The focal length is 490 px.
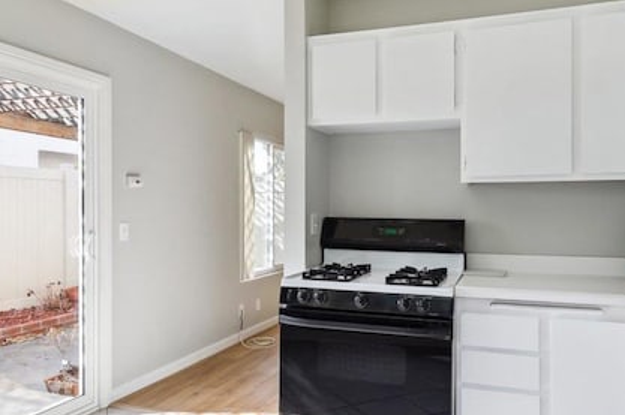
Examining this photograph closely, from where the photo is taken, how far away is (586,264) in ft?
7.81

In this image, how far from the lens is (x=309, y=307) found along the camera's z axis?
221cm

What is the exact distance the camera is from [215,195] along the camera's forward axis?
448 cm

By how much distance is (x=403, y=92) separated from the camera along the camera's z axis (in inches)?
94.6

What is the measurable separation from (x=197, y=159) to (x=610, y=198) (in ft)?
10.2

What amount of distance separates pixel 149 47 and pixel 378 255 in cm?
235

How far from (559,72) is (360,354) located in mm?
1535

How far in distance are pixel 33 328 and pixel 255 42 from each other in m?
2.35

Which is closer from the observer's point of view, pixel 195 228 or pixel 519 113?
pixel 519 113

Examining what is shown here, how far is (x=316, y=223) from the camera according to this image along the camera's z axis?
272 cm

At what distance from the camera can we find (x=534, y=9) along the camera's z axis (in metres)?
2.50

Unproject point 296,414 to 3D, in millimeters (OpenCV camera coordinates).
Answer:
(-71, 940, 2215)

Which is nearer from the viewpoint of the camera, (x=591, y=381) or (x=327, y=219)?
(x=591, y=381)

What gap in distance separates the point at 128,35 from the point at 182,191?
1.20 meters

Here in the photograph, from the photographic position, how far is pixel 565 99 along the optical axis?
7.03 ft

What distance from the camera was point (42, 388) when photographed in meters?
2.96

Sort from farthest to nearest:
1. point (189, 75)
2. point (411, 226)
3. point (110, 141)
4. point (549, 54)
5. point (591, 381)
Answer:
point (189, 75)
point (110, 141)
point (411, 226)
point (549, 54)
point (591, 381)

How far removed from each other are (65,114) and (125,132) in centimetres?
43

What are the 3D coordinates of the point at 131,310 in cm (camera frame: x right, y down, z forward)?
(-125, 72, 349)

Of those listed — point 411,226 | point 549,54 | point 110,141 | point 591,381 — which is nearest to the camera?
point 591,381

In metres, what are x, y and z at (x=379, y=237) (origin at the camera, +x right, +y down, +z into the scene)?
(0.37, 0.17, 2.65)

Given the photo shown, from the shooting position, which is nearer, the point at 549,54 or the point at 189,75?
the point at 549,54

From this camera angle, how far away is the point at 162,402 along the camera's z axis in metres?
3.29
